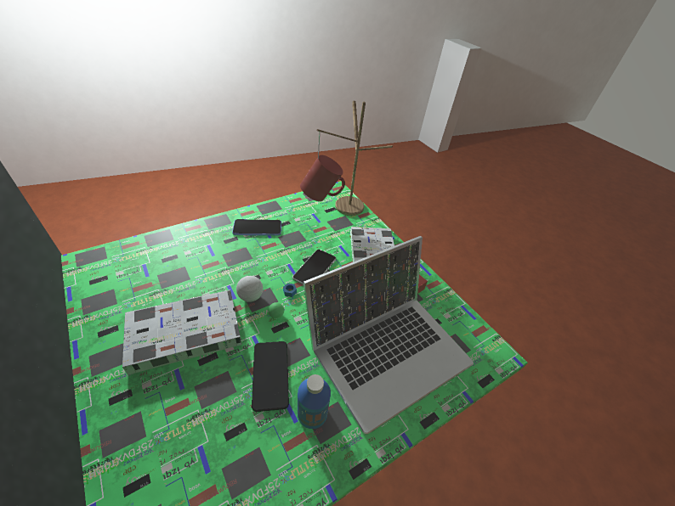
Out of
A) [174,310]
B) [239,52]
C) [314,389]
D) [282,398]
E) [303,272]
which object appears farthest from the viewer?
[239,52]

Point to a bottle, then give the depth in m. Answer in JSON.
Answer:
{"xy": [313, 401], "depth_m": 0.627}

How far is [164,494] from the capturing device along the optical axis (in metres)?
0.601

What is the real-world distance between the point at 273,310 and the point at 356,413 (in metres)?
0.305

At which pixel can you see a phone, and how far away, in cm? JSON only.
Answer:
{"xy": [270, 377], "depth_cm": 75.8}

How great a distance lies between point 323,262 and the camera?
1.018 metres

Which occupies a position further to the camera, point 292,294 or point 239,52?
point 239,52

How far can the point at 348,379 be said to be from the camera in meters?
0.765

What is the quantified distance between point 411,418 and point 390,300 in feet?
0.903

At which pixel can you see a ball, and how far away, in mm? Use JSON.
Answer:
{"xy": [275, 310], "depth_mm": 851}

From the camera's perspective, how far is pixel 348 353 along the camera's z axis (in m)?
0.810

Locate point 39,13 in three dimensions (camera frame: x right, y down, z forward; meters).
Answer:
(-1.709, -1.377, 2.008)

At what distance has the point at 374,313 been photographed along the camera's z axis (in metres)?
0.870

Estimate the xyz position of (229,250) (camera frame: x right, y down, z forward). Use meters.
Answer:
(-0.317, -0.006, 1.031)

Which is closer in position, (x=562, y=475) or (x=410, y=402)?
(x=410, y=402)

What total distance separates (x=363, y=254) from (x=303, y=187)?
26.8 cm

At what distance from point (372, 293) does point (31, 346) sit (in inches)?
25.75

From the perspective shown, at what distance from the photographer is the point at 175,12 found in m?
2.233

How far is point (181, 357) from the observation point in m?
0.766

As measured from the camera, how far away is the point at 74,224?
2340 millimetres
